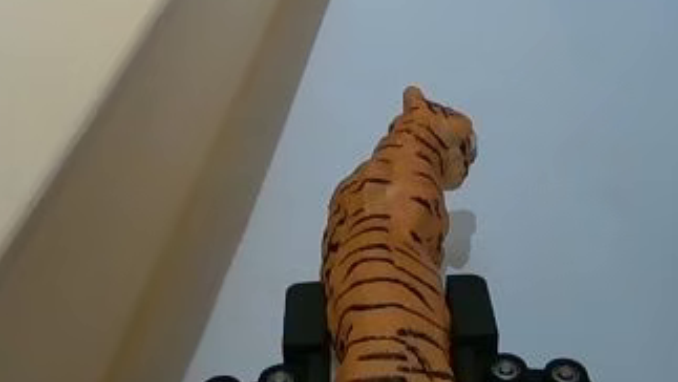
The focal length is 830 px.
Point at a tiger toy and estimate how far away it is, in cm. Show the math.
Pixel: (391, 299)
Edge pixels: (322, 279), (443, 284)
Span in pixels = √((443 - 322)² + (284 - 279)²) = 121 px
True span ≈ 2.4 cm
Distance from the camera = focal length · true span / span in pixels = 830 · 2.4 / 121 = 16.5 cm
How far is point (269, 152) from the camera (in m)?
0.24
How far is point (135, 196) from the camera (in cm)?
16.8
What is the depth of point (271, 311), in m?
0.20
